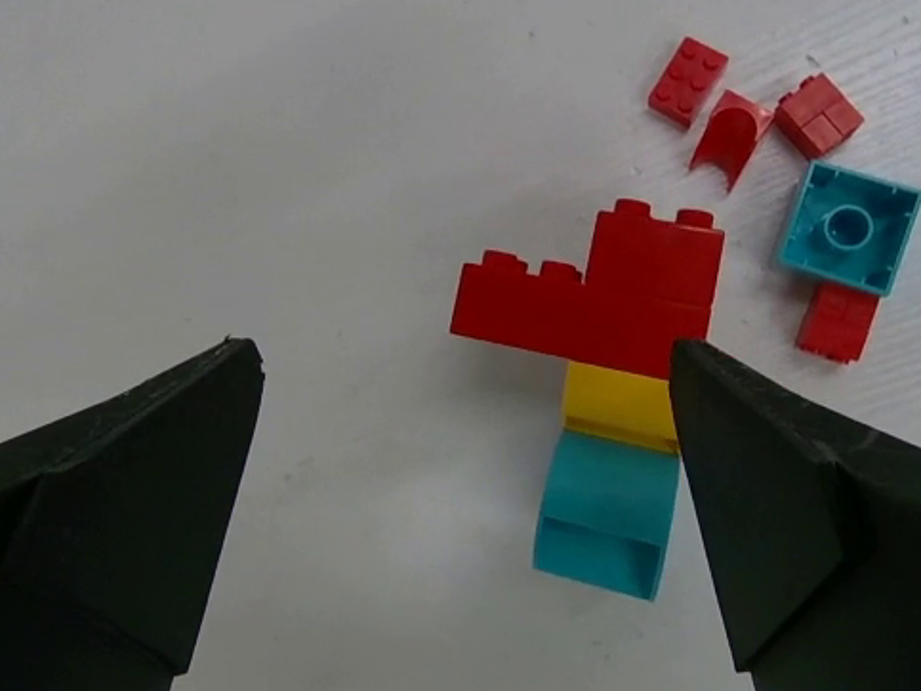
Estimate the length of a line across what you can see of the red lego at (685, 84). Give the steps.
Actual size ≈ 2.5 cm
Opposite edges: (667, 115), (708, 46)
Size in the image = √((708 - 667)² + (115 - 46)²) = 80 px
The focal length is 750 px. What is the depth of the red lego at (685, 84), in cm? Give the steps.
Distance = focal length · actual size / size in the image = 750 · 2.5 / 80 = 23.4 cm
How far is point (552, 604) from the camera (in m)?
0.240
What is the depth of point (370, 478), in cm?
25.7
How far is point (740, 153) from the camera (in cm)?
22.3
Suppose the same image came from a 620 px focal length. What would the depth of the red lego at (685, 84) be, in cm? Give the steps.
Distance = focal length · actual size / size in the image = 620 · 2.5 / 80 = 19.4 cm
